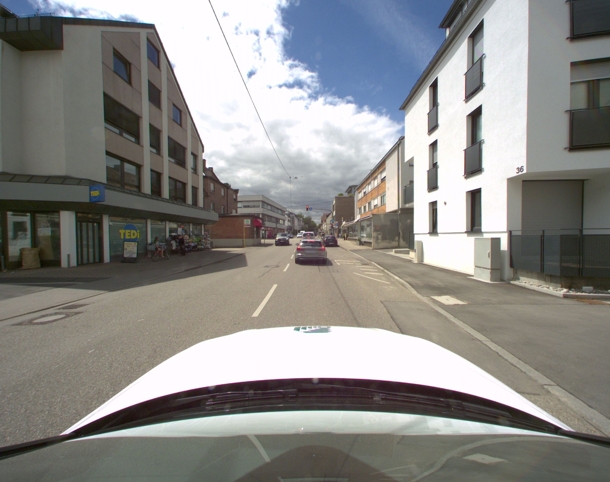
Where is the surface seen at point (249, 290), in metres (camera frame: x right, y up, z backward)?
(-1.74, -1.45, -6.60)

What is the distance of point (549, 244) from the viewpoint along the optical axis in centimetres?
593

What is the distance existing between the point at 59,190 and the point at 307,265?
37.6 feet

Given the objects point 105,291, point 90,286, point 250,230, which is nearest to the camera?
point 105,291

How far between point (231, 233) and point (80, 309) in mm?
26861

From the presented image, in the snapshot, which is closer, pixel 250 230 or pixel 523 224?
pixel 523 224

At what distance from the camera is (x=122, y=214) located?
40.1ft

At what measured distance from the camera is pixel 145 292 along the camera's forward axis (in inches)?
275

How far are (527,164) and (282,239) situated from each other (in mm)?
27354

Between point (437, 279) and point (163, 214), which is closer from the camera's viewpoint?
point (437, 279)

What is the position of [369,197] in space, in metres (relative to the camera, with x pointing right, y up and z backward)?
(8.99, 6.27, -34.13)

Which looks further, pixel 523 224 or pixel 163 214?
pixel 163 214

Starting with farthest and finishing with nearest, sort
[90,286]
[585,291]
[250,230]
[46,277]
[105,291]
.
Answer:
[250,230] > [46,277] > [90,286] > [105,291] > [585,291]

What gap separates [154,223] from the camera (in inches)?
619

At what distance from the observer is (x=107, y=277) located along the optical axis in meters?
8.92

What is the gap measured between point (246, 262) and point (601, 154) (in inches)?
593

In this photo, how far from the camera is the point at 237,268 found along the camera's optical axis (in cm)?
1178

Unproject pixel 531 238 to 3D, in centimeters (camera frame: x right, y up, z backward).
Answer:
(624, 3, -640)

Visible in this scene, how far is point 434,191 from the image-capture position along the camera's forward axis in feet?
37.1

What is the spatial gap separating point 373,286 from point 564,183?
6.91 metres

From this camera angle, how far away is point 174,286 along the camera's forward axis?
7.61m

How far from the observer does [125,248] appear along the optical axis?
1247 centimetres

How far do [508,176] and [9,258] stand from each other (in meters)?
19.2
